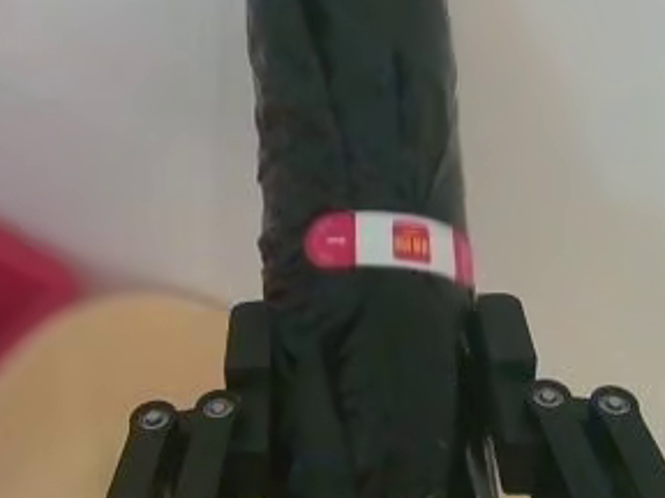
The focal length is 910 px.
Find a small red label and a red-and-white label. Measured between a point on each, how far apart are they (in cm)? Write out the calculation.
Small red label: pixel (412, 238), depth ≈ 16.1 cm
Red-and-white label: pixel (361, 238), depth ≈ 16.0 cm
Gap across the image ≈ 0.9 cm
Depth gap = 16.1 − 16.0 = 0.1 cm
Total distance = √(gap across the image² + depth gap²) = √(0.9² + 0.1²) = 0.9 cm
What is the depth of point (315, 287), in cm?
15.6
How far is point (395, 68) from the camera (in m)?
0.18
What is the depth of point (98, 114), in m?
0.33
